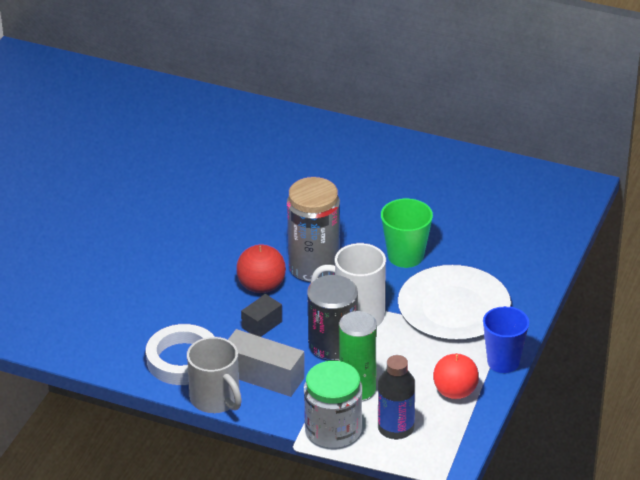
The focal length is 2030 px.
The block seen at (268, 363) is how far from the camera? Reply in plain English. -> About 9.6 ft from the camera.
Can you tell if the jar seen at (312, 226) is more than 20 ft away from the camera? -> no
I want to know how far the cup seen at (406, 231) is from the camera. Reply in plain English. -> I'd say 10.2 ft.
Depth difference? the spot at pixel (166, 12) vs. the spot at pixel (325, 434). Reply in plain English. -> Just about 2.2 ft.
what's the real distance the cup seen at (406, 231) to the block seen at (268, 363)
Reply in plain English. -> Best guess: 1.1 ft.
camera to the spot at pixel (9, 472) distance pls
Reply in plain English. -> Its depth is about 13.4 ft.
